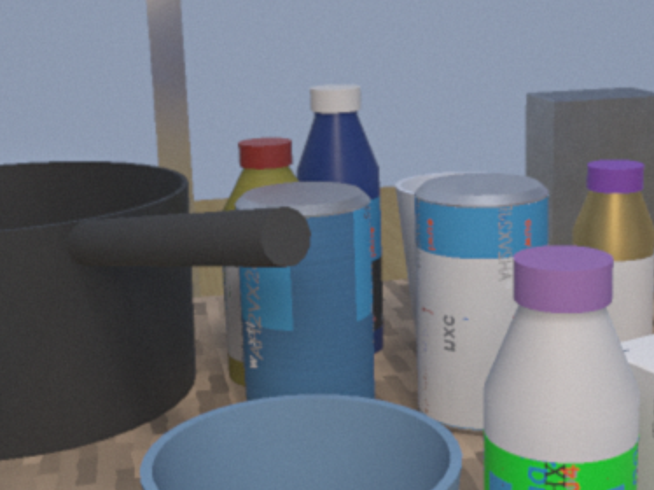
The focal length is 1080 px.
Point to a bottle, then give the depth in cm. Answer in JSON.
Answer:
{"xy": [560, 459], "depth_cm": 31.9}

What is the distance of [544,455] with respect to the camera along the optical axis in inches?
12.60

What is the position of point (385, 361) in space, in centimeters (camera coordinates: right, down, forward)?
(3.5, 6.9, 64.3)

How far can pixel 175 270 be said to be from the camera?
22.70 inches

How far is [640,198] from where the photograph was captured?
0.580 meters

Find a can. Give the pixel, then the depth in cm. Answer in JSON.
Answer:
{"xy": [312, 300], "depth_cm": 50.7}

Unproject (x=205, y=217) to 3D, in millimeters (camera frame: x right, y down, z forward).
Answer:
(-47, -10, 418)

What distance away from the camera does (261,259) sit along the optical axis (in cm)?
38.6

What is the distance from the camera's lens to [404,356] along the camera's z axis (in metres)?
0.651

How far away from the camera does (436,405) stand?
541 mm

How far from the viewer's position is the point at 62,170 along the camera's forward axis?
2.261 feet

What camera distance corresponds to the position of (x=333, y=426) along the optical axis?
31.8 centimetres
